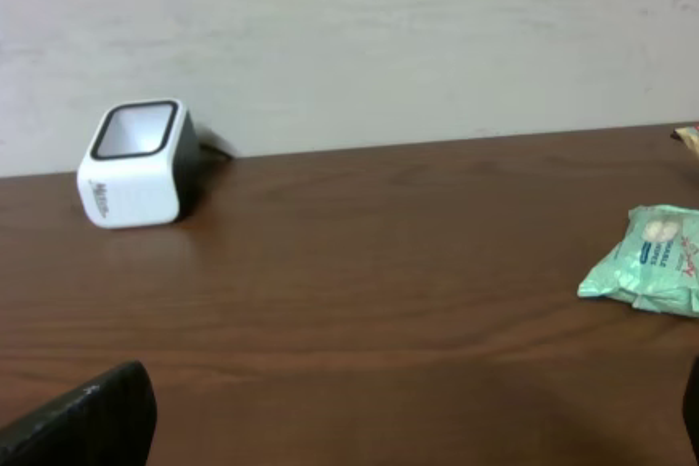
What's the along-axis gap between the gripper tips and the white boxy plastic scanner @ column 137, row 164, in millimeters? 366
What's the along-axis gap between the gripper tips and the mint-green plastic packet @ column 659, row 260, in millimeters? 242
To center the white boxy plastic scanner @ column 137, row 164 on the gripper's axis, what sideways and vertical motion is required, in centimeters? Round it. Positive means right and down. (-25, +7)
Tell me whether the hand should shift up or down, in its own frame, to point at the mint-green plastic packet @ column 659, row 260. down
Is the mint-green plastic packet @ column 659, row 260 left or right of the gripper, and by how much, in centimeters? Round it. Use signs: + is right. +17
